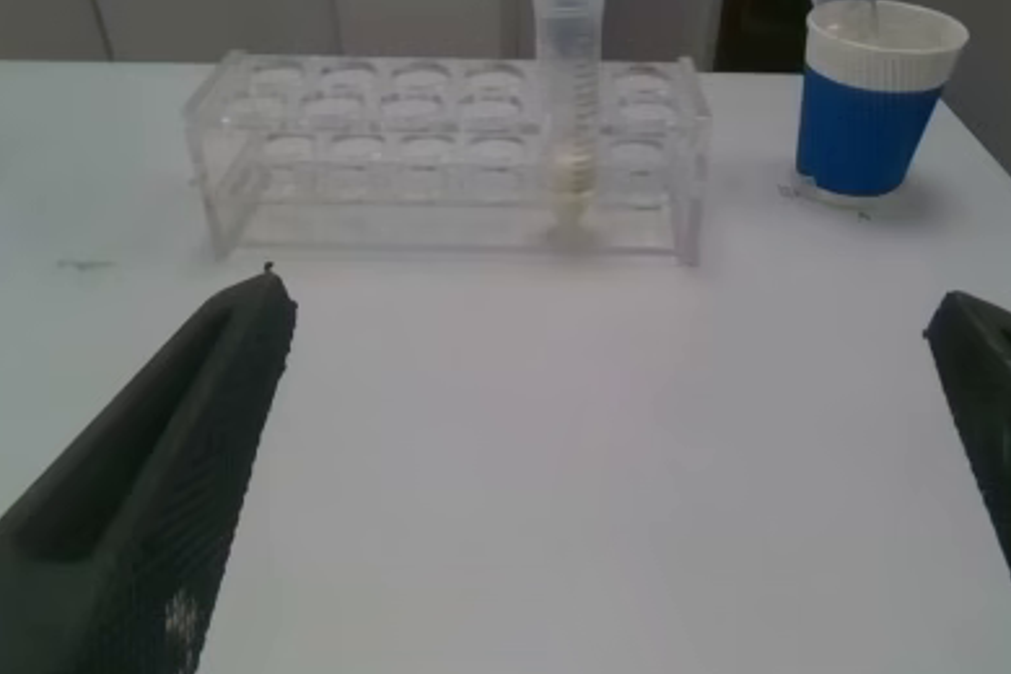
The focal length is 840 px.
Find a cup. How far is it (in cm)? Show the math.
Pixel: (885, 45)
Edges: (873, 197), (891, 0)
Span in the image = sqrt((891 - 873)**2 + (197 - 0)**2) = 198 px
Real span ~ 10.2 cm
Distance = focal length * real span / span in the image = 840 * 10.2 / 198 = 43.3 cm
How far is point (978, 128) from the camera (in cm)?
156.2
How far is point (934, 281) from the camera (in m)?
0.406
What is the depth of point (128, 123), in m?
0.528
